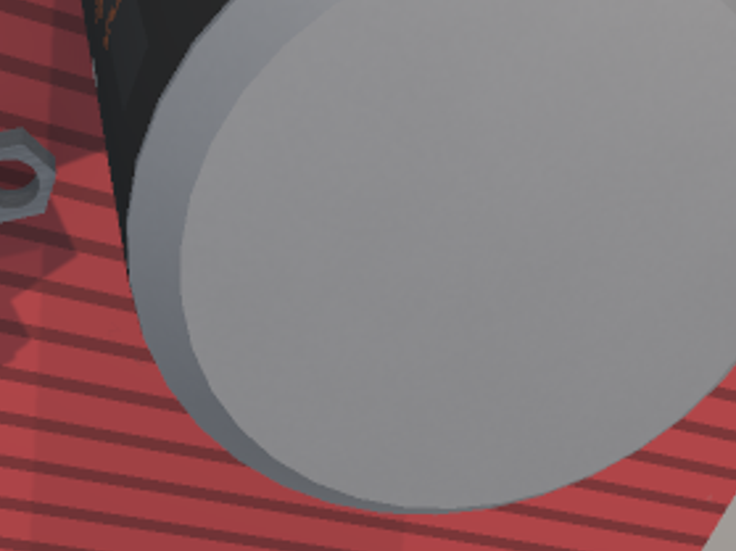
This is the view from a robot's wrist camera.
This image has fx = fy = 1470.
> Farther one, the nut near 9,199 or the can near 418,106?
The nut.
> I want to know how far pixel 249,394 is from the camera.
134mm.
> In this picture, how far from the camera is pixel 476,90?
123mm.
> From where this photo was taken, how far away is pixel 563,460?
146mm.
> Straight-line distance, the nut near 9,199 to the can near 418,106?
141mm.
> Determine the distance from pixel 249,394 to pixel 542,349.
28mm.
